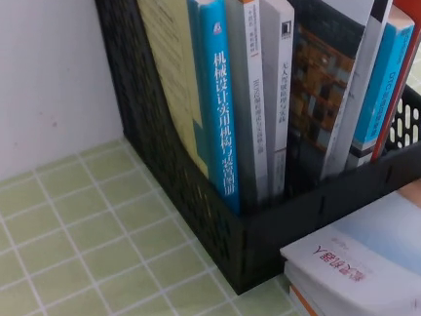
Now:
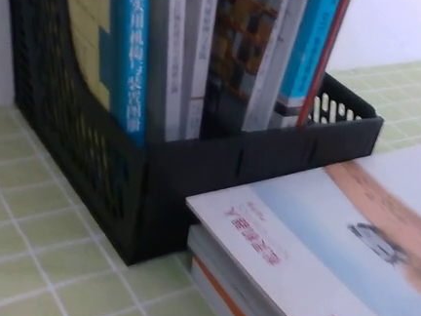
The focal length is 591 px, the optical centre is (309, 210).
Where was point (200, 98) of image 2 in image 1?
[283, 150]
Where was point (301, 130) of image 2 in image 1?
[376, 163]
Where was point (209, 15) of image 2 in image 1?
[284, 89]
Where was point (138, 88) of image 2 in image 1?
[231, 164]
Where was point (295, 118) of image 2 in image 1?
[370, 155]
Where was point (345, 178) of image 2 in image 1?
[419, 194]
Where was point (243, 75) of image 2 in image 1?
[319, 131]
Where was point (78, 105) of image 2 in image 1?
[182, 164]
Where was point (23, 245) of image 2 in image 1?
[156, 284]
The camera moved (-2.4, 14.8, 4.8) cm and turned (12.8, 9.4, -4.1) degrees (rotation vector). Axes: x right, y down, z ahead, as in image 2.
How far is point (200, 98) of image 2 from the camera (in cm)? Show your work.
Same point in image 1: (283, 150)
Lens distortion: small
Corrected for the turn = (283, 150) rotated by (-12.8, -9.4, 4.1) degrees = (183, 278)
Disparity in y = 278 - 98 = 180 px
Pixels from centre = 278 - 210 = 68 px
Depth = (focal length * move down - pixels from centre * move ahead) / disparity = (591 * 14.8 - 68 * 4.8) / 180 = (8746.8 - 326.4) / 180 = 8420.4 / 180 = 46.8 cm
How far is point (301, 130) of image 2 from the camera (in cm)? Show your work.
Same point in image 1: (376, 163)
Lens distortion: small
Corrected for the turn = (376, 163) rotated by (-12.8, -9.4, 4.1) degrees = (277, 297)
Disparity in y = 297 - 130 = 167 px
Pixels from centre = 297 - 210 = 87 px
Depth = (focal length * move down - pixels from centre * move ahead) / disparity = (591 * 14.8 - 87 * 4.8) / 167 = (8746.8 - 417.6) / 167 = 8329.2 / 167 = 49.9 cm
